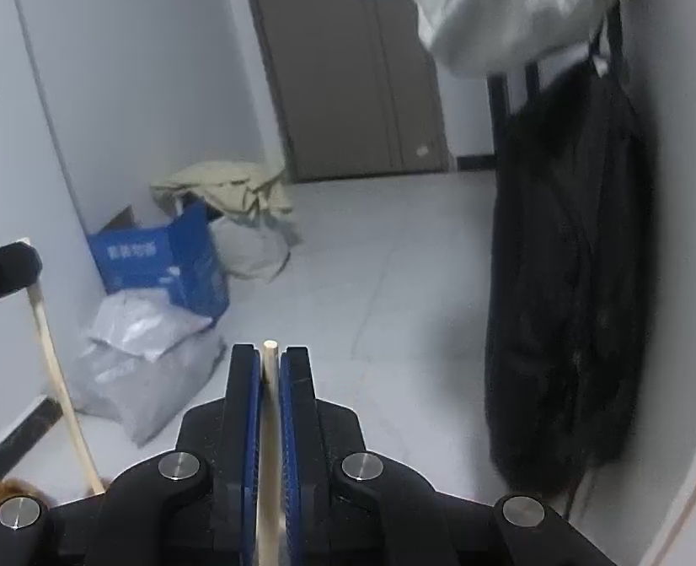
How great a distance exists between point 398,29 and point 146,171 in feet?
4.451

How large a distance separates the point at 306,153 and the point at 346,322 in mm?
1425

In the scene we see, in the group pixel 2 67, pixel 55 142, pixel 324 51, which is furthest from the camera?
pixel 324 51

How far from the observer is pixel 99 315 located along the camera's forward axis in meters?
1.349

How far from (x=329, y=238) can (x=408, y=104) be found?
2.828ft

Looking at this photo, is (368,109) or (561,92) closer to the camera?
(561,92)

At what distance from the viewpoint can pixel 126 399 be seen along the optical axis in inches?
44.05

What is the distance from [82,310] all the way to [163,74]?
0.964m

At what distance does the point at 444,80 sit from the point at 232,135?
3.393 feet

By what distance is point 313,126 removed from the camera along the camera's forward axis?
2579 mm

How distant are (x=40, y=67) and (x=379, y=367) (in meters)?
1.230

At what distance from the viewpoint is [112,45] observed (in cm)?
145.6

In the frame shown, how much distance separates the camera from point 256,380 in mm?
108

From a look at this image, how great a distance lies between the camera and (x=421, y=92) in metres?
2.359

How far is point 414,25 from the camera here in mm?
2190

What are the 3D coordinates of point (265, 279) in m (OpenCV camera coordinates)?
(-0.289, -0.011, 1.804)

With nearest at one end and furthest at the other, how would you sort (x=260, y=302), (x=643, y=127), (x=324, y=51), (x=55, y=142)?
(x=643, y=127) < (x=55, y=142) < (x=260, y=302) < (x=324, y=51)

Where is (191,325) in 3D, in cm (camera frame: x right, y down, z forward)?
(-41.9, 11.9, 136.0)

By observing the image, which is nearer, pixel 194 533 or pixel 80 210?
pixel 194 533

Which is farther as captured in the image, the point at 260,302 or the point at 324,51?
the point at 324,51

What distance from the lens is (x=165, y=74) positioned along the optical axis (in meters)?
1.755

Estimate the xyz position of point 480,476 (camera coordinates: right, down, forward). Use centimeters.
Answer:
(26.7, 37.9, 95.0)

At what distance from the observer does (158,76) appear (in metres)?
1.717
